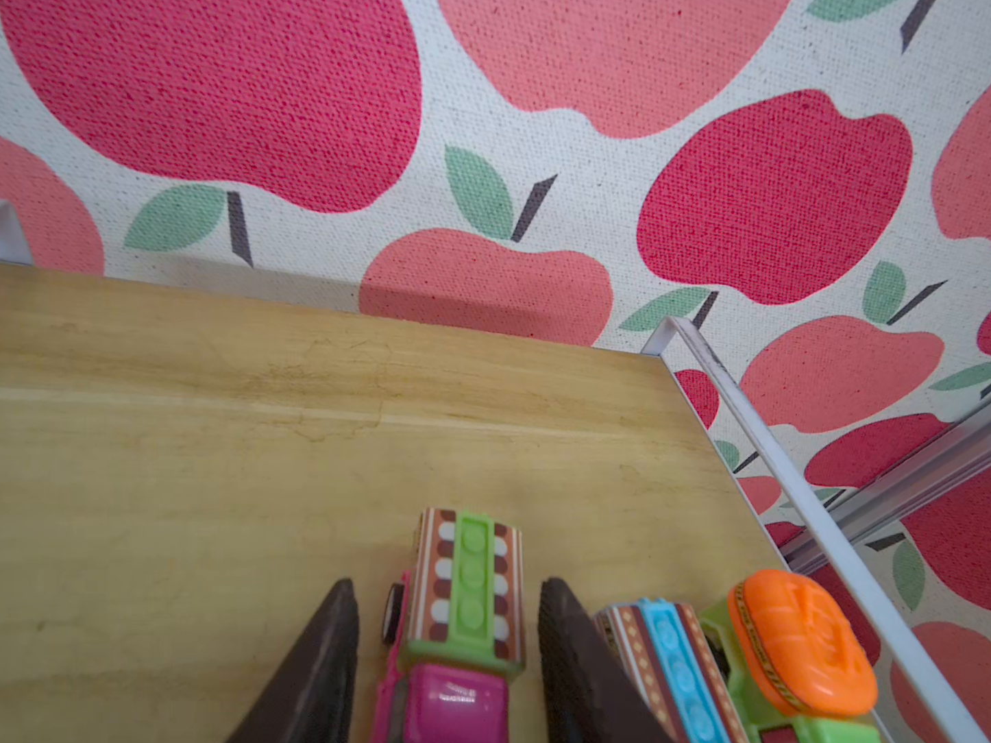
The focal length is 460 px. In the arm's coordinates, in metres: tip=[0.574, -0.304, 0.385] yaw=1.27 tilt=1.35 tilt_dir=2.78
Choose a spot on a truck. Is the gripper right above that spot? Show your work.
Truck: at (468, 595)
Going straight down, the gripper lands at: (444, 605)
Error right in the image ≈ 0.005 m
Error up in the image ≈ 0.003 m
Image right, in the arm's axes = (cos(yaw), sin(yaw)) = (cos(1.27), sin(1.27)) = (0.296, 0.955)
Image up, in the arm's axes = (-sin(yaw), cos(yaw)) = (-0.955, 0.296)
Move = error right × image right + error up × image up = 0.005 × (0.296, 0.955) + 0.003 × (-0.955, 0.296) = (-0.001, 0.006) m
Target = tip + move = (0.574, -0.304) + (-0.001, 0.006) = (0.573, -0.298) m
Distance to move = √((-0.001)² + 0.006²) = 0.006 m
Lined up (within 0.02 m)? 0.006 < 0.02, so yes
